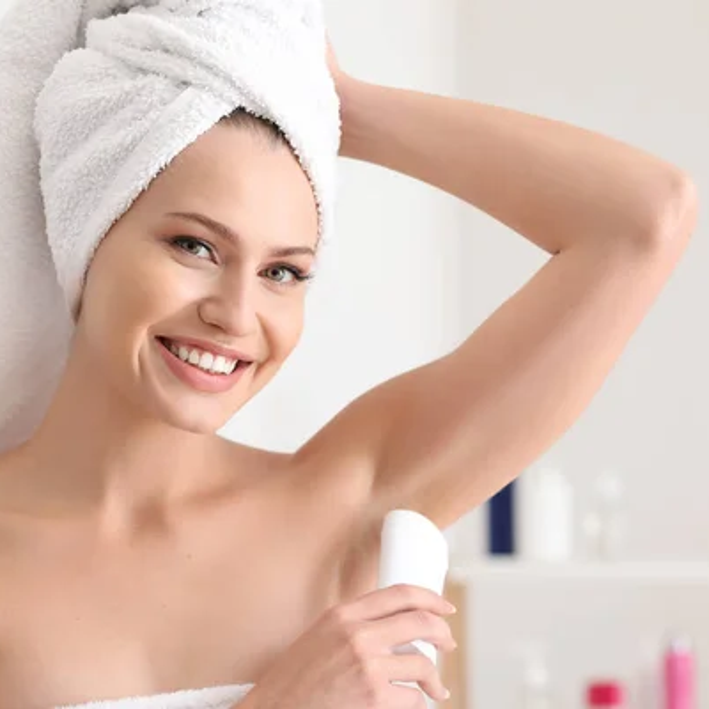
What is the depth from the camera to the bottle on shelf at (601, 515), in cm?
254.5
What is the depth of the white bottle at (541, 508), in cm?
249.2
